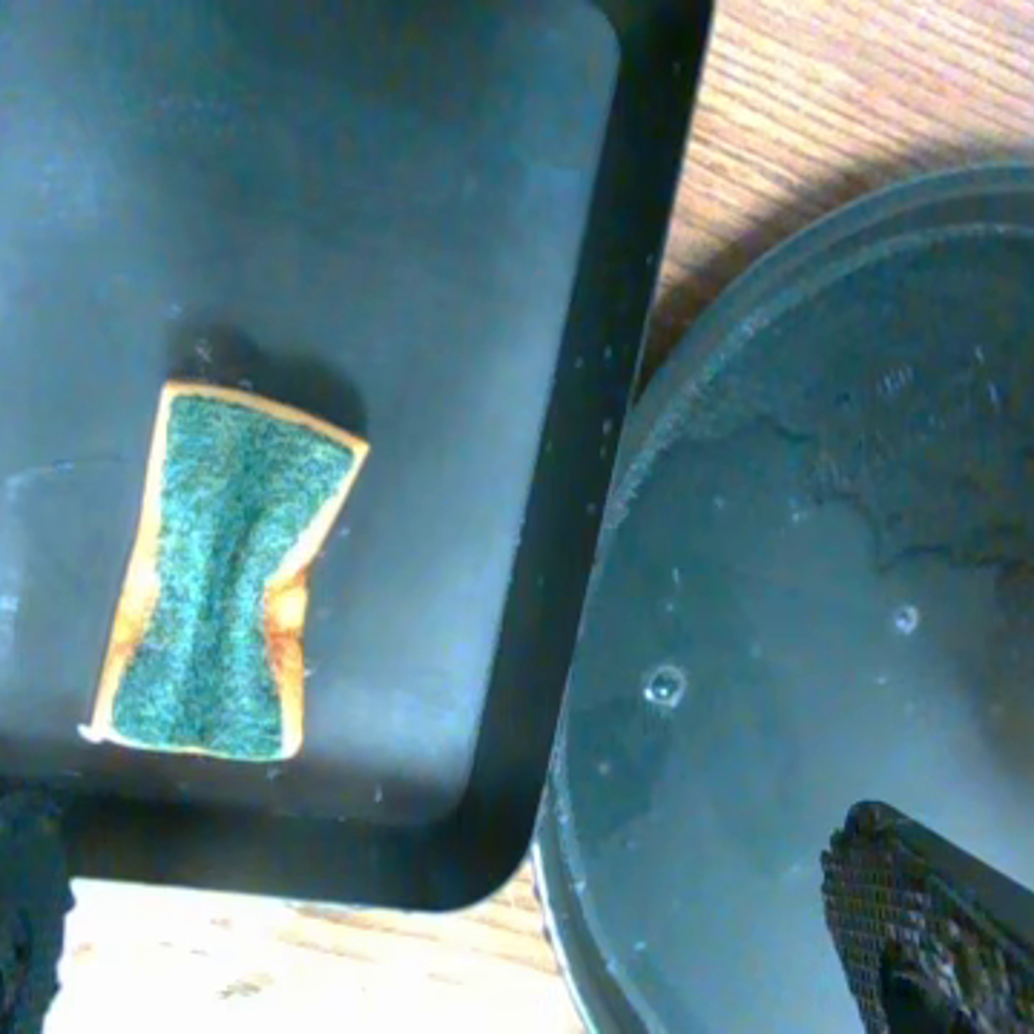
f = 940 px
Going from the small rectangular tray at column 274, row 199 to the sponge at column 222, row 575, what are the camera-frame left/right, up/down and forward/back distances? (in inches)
Left 0.3 in, down 4.1 in, back 0.9 in.

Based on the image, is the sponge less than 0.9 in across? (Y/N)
N.

